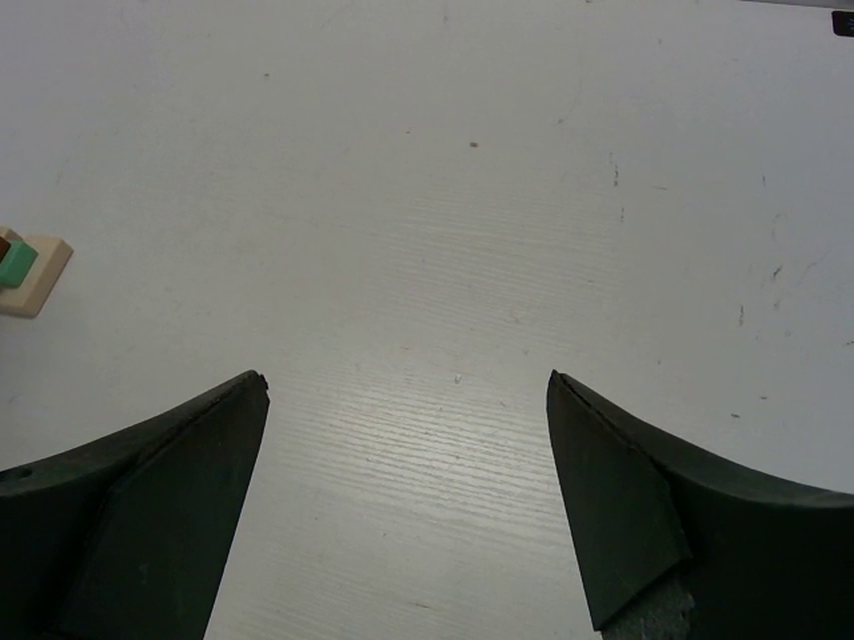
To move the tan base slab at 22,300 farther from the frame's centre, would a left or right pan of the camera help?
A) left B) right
B) right
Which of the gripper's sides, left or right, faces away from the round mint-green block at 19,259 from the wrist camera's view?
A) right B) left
A) right
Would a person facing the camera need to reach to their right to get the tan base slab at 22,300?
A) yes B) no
A) yes
